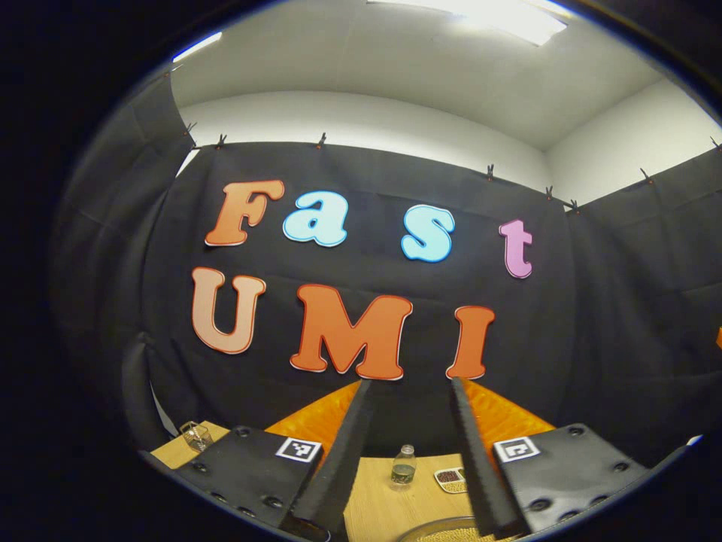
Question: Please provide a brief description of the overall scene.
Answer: The photograph shows a room in which black cloth hangs beneath a pale wall and ceiling, with large colourful letters spelling "Fast UMI" displayed on the cloth. In the foreground, the two jaws of a gripper extend over a light wooden surface on which several items rest.

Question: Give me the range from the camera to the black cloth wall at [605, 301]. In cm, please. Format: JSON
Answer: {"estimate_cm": 48.5}

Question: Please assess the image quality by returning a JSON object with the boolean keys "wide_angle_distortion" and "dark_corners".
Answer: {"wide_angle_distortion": true, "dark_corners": true}

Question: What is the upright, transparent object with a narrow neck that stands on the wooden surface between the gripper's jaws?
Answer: A clear bottle

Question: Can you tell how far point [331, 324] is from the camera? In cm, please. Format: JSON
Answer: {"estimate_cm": 60.5}

